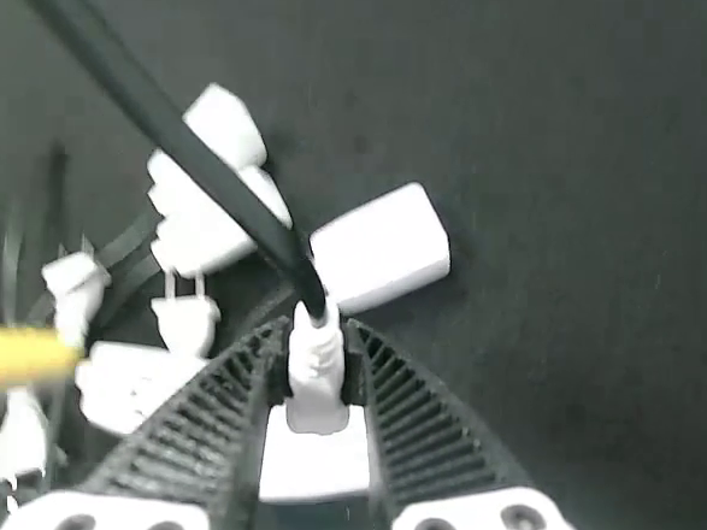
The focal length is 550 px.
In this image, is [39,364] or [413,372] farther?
[39,364]

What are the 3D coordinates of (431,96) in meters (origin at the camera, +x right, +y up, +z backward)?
(0.036, 0.077, -0.251)

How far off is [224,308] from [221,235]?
0.032m

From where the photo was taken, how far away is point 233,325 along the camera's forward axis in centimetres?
22.3

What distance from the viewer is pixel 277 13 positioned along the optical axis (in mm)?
295

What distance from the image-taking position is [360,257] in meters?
0.205

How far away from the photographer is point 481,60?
254mm

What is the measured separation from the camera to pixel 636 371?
186 millimetres

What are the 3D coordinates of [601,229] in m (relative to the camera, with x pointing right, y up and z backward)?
(0.094, 0.013, -0.209)

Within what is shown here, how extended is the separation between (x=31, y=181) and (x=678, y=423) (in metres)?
0.303

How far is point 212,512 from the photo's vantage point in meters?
0.078

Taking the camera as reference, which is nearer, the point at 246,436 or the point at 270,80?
the point at 246,436

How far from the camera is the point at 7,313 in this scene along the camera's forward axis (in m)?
0.249

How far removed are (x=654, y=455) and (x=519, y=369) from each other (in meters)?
0.047

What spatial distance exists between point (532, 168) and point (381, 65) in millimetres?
92

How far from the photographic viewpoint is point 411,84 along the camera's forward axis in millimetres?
256

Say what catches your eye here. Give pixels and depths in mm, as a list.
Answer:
- socket (316, 463): 187 mm
- plug (316, 372): 118 mm

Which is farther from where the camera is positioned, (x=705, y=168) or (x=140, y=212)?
(x=140, y=212)
